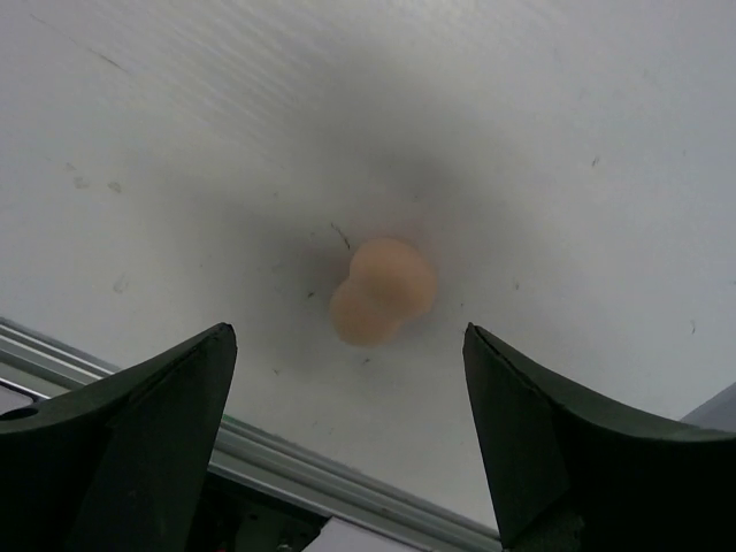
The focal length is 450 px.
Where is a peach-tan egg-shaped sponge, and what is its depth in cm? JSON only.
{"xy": [389, 288], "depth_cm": 19.2}
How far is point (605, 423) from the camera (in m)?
0.070
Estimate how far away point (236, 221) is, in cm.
20.7
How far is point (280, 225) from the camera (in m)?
0.208
